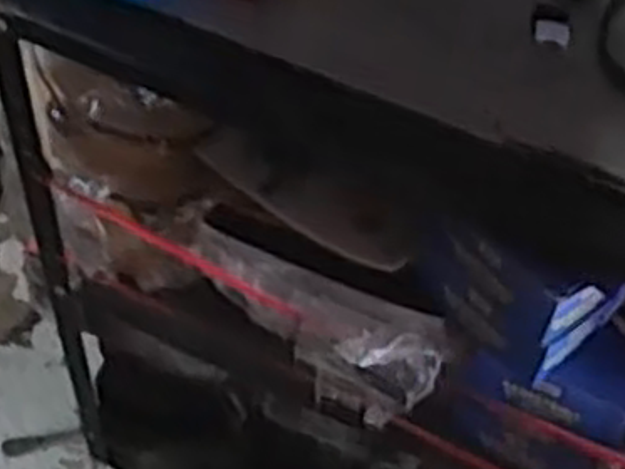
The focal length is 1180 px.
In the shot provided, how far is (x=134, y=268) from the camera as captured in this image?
106.9 centimetres

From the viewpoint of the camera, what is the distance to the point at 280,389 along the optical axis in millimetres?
1174

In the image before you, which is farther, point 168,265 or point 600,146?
point 168,265

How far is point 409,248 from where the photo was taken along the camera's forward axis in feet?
2.932

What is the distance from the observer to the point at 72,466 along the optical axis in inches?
56.62

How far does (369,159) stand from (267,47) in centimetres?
13.1

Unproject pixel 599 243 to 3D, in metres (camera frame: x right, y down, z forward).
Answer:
(0.184, 0.006, 0.758)

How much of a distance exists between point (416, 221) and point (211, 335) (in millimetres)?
355

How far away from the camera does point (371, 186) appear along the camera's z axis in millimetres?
900

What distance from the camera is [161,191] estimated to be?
1.039m

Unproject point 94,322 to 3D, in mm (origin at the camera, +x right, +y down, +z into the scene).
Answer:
(-232, 93, 1276)

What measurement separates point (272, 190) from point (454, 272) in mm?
184

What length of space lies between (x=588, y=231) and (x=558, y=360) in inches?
6.17

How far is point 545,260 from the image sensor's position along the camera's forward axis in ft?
2.576

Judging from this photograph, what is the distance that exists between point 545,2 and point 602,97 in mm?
88

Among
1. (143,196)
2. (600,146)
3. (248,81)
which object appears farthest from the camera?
(143,196)

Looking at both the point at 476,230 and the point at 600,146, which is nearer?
the point at 600,146

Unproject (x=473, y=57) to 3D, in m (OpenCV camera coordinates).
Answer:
(0.112, -0.122, 0.809)

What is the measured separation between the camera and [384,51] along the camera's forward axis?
81.1 cm

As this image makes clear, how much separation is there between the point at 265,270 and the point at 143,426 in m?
0.474

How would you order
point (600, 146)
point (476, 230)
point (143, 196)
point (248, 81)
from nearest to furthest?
point (600, 146) < point (476, 230) < point (248, 81) < point (143, 196)

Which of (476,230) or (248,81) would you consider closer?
(476,230)

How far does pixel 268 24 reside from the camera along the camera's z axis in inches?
31.75
